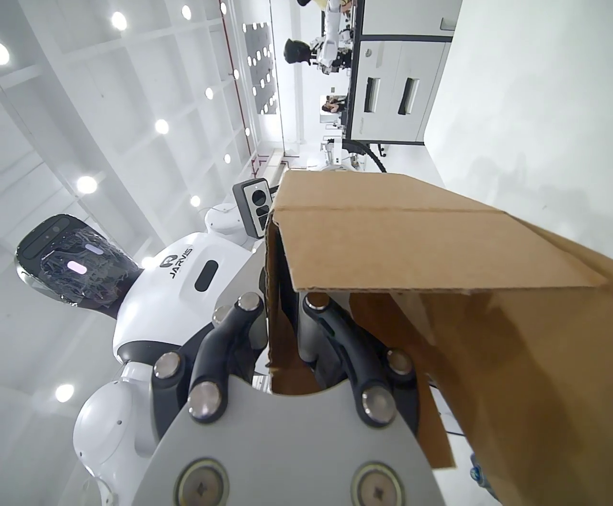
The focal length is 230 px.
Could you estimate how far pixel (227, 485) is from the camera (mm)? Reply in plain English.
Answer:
The depth is 43 mm.
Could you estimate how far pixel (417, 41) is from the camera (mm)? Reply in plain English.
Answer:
The depth is 683 mm.
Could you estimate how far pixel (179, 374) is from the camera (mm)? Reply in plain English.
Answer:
The depth is 66 mm.
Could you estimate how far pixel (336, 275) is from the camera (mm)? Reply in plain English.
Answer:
The depth is 70 mm.
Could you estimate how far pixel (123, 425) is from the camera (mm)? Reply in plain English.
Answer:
The depth is 291 mm.
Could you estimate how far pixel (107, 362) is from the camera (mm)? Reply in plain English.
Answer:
The depth is 3226 mm.
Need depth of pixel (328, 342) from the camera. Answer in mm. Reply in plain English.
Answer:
Approximately 77 mm.
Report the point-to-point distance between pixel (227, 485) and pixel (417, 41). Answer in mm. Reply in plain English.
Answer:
I get 1026 mm.
